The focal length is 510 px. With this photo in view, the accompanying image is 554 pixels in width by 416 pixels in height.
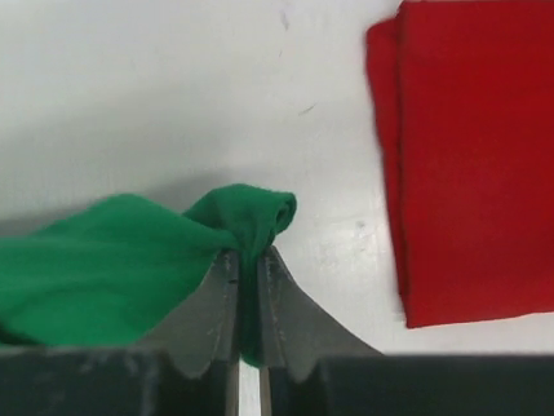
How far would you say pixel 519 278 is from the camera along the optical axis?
333 mm

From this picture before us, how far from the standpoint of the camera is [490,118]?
0.338 m

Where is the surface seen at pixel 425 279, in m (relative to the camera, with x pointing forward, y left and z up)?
(0.334, -0.097, -0.047)

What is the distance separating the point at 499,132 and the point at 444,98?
4.2cm

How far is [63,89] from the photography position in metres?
0.365

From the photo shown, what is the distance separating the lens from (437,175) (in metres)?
0.339

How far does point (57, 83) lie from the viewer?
365 mm

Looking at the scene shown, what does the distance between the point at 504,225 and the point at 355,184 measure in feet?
0.328

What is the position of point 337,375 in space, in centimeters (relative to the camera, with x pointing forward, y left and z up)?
(3.4, -0.4, -1.1)

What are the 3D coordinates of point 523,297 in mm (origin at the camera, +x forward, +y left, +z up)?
(334, -160, -58)

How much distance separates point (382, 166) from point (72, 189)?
0.225m

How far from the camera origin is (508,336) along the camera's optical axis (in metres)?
0.369

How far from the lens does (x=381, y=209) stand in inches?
14.11

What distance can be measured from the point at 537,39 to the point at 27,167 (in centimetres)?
36.9

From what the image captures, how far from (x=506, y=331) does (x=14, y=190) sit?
37.4 centimetres

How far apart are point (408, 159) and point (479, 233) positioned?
0.066m

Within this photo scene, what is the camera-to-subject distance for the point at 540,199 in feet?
1.102

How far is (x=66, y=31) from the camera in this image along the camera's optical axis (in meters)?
0.366
